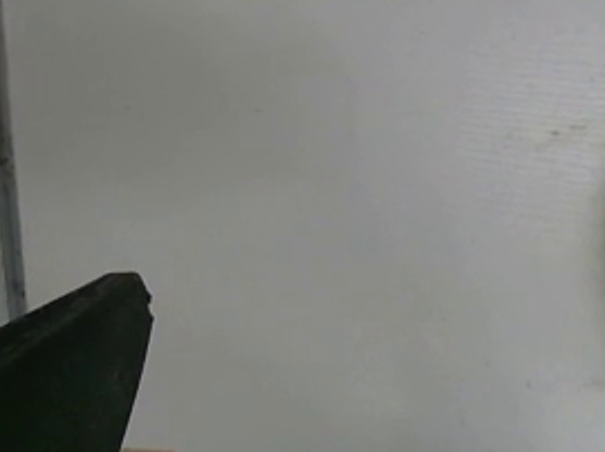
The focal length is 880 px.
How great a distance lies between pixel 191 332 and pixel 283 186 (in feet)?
0.26

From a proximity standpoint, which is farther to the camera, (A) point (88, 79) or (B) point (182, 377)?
(B) point (182, 377)

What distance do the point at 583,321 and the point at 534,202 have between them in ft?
0.21

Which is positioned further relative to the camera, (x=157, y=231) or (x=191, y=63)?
(x=157, y=231)

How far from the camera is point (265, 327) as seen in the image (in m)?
0.37

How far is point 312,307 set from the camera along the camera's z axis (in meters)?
0.36

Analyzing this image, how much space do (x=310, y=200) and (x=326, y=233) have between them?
1.6cm

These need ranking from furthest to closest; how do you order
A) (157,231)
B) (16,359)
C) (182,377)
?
1. (182,377)
2. (157,231)
3. (16,359)

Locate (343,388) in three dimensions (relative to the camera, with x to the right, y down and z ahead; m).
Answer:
(0.019, 0.071, 0.387)

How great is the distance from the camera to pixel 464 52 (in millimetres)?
303

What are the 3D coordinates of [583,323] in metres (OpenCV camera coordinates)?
(0.120, 0.042, 0.362)

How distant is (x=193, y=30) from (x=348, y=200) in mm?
85

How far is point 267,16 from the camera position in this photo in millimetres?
301

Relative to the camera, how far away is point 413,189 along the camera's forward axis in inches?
13.10

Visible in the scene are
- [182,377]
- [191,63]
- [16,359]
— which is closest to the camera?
[16,359]

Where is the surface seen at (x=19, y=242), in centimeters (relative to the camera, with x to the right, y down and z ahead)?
(-10.8, 0.6, 35.6)

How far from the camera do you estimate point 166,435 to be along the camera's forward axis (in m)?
0.41

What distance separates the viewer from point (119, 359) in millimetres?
142

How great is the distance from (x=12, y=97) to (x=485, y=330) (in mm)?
205

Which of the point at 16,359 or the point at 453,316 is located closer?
the point at 16,359

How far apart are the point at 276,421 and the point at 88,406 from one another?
0.28 meters

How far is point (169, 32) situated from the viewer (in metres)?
0.31

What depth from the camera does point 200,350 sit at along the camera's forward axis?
38.0 cm
